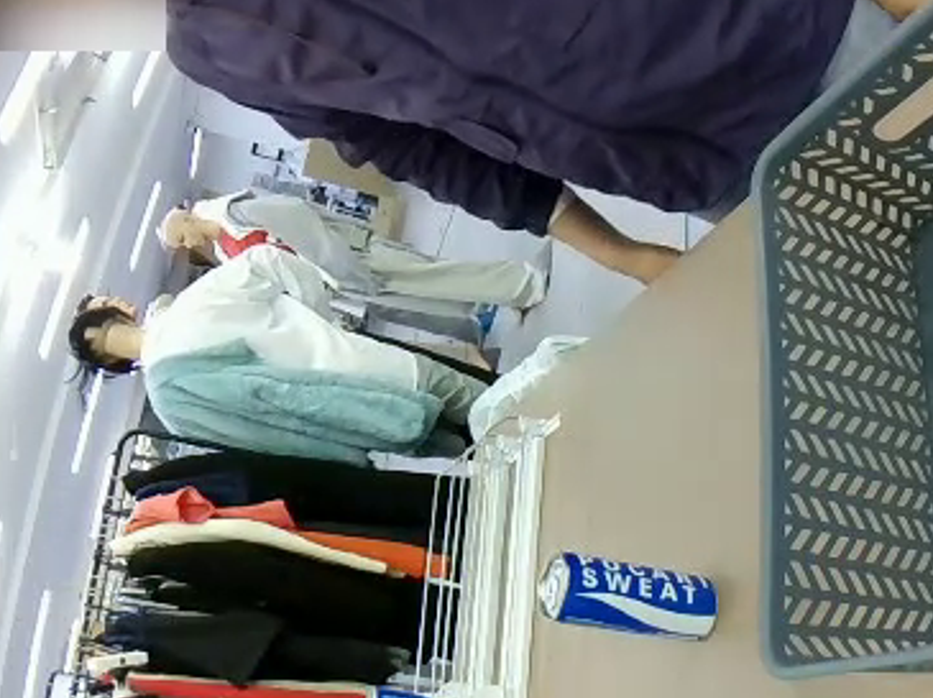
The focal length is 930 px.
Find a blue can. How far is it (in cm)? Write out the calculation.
Location: (584, 589)
Edges: (623, 631), (632, 565)
Apparent size = √((632 − 623)² + (631 − 565)²) = 67 px
True size ≈ 5.0 cm
Distance = focal length × true size ÷ apparent size = 930 × 5.0 ÷ 67 = 69.4 cm
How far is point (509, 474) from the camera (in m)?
1.268
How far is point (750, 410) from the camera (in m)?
0.731
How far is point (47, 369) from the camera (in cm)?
398.7
